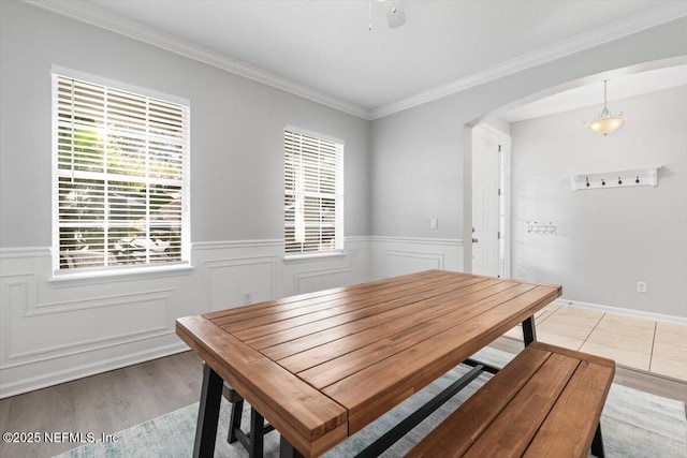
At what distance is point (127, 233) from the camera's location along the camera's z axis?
262cm

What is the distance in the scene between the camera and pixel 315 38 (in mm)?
2732

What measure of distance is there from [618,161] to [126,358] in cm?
586

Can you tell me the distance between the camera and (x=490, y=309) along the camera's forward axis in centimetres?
153

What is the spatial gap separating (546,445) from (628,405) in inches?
65.6

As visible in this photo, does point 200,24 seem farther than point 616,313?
No

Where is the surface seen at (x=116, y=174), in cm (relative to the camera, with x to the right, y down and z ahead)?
(-183, -44, 255)

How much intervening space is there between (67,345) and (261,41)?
2870mm

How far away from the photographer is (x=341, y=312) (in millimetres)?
1471

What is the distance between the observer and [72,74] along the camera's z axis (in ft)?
7.66

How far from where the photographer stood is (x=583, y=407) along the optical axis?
1232 mm

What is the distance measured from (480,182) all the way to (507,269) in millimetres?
1605

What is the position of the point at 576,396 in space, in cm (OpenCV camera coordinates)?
(97, 70, 132)

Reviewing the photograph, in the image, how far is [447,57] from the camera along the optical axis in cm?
306

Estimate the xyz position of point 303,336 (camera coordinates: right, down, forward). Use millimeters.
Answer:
(-150, 400, 1180)

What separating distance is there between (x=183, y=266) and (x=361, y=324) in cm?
219

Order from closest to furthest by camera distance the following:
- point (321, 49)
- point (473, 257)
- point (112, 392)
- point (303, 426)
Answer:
point (303, 426)
point (112, 392)
point (321, 49)
point (473, 257)

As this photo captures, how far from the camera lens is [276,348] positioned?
1.06 m

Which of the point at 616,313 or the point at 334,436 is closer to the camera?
the point at 334,436

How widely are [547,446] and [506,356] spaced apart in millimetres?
1995

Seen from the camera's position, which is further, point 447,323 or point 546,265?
point 546,265

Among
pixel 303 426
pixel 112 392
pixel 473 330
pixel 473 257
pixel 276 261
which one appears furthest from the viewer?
pixel 473 257

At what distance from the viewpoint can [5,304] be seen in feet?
6.93
